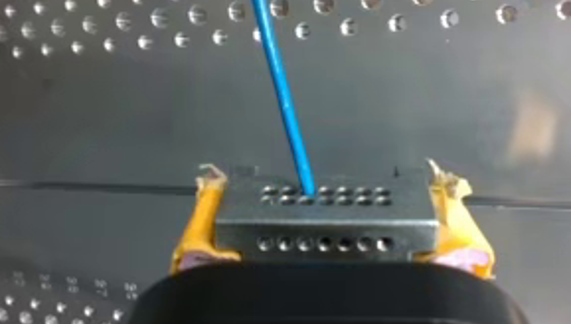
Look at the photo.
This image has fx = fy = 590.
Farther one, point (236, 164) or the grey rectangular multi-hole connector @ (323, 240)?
point (236, 164)
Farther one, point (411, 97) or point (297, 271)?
point (411, 97)
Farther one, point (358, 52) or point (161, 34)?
point (161, 34)
